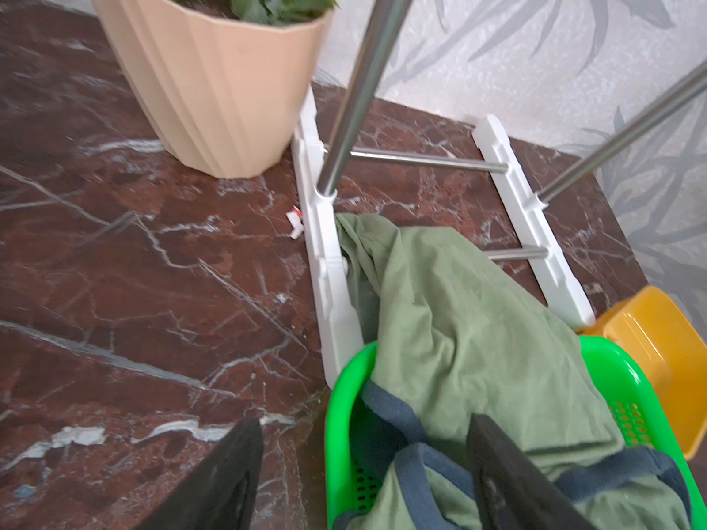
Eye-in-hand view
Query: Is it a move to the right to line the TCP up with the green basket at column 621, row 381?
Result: Yes
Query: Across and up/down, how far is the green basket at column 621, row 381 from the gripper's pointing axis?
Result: Right by 29.8 centimetres and down by 18.2 centimetres
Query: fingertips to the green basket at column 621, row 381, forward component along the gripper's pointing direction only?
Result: 18.6 centimetres
